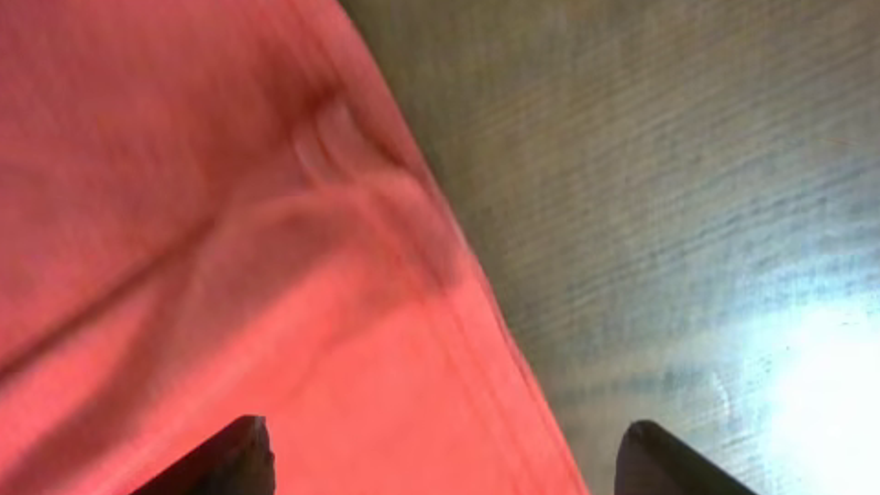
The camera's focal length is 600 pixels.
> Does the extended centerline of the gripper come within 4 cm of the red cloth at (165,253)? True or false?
False
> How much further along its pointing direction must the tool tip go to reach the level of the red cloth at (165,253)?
Roughly 70 mm
